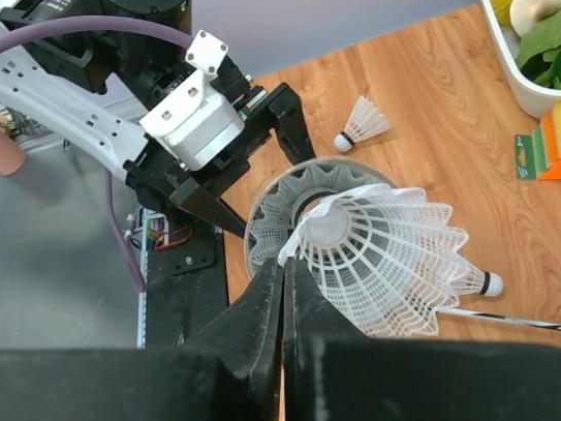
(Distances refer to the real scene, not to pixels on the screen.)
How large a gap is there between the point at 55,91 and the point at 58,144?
38.6 cm

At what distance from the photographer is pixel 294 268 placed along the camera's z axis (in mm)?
133

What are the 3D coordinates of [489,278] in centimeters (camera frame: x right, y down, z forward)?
(22.4, 7.3, 47.1)

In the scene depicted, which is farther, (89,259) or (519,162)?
(89,259)

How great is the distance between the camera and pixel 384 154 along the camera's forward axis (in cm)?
62.8

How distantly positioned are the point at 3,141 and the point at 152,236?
403 millimetres

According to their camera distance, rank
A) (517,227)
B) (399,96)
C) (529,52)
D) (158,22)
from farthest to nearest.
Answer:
(399,96) → (529,52) → (517,227) → (158,22)

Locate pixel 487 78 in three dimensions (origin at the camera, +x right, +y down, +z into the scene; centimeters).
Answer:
(30.2, -19.3, 64.4)

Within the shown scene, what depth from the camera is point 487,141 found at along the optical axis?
23.22 inches

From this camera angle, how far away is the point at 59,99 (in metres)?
0.521

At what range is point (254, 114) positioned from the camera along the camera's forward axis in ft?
0.993

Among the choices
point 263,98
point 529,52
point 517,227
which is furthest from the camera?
point 529,52

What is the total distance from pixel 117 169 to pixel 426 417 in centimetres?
55.5

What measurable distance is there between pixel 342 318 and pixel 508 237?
49.0 centimetres

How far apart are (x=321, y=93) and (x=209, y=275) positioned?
0.347 m

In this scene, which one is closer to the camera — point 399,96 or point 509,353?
point 509,353

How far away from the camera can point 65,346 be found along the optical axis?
0.617 metres

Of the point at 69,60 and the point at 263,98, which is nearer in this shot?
the point at 263,98

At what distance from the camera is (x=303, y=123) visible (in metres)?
0.329

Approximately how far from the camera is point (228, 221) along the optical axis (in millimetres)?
342

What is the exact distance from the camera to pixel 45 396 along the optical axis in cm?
3.2

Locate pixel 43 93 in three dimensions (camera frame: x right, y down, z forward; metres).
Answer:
(-0.275, -0.135, 0.516)
